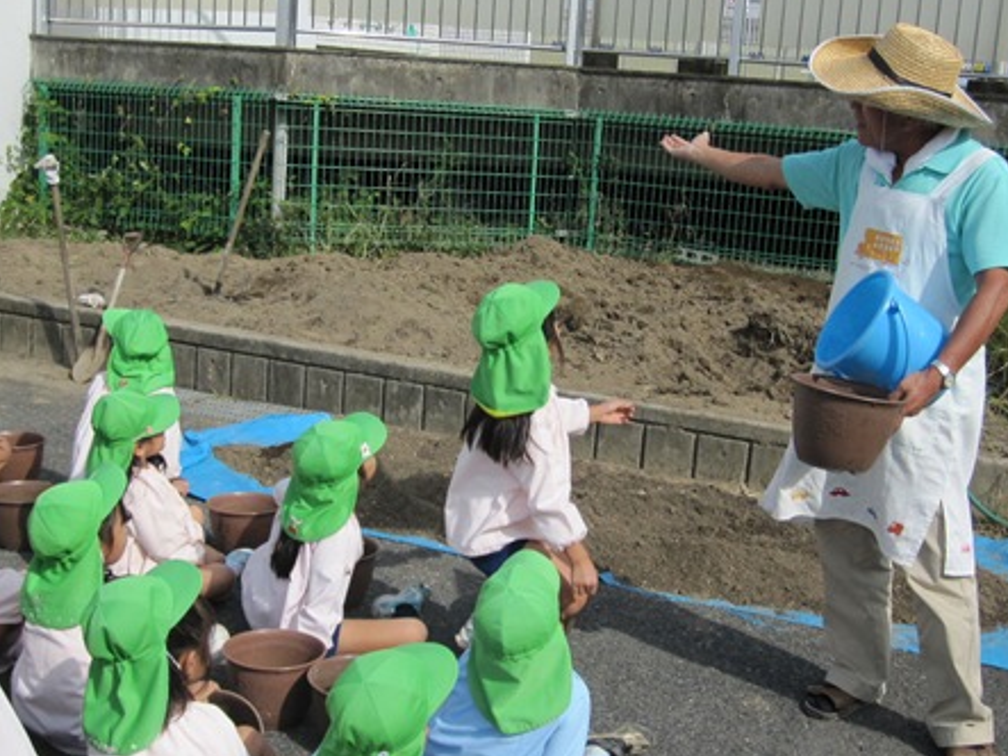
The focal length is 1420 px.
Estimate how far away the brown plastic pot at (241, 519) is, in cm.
560.5
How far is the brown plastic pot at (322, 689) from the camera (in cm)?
415.2
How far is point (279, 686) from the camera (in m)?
4.219
